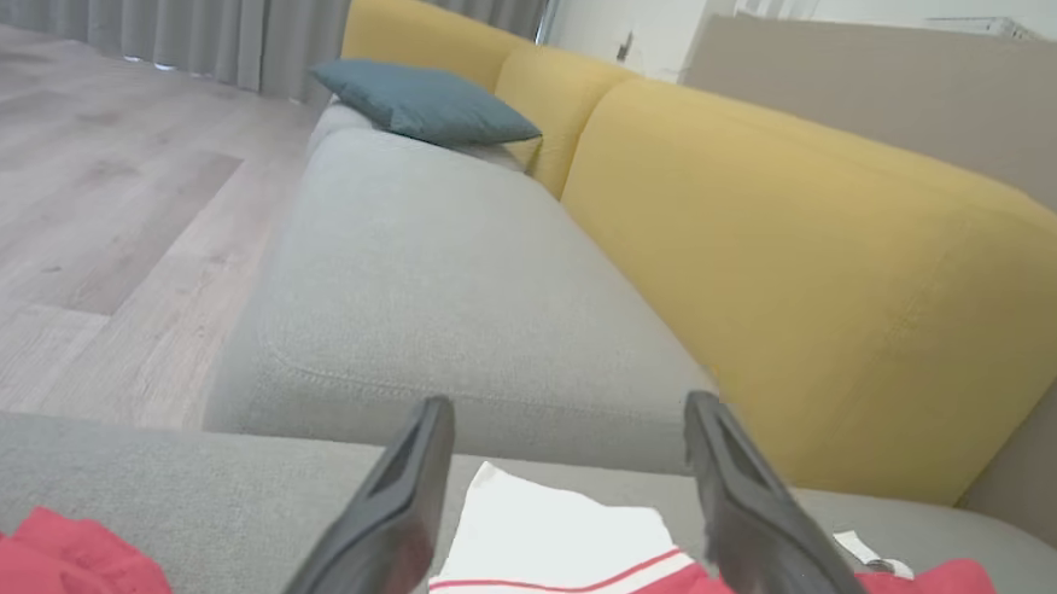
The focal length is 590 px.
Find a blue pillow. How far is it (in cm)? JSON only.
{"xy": [422, 102], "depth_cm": 148.7}
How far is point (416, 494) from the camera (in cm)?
8.3
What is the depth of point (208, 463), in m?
0.34
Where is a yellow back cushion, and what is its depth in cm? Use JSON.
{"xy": [868, 283], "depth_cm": 63.1}
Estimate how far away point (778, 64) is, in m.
1.34
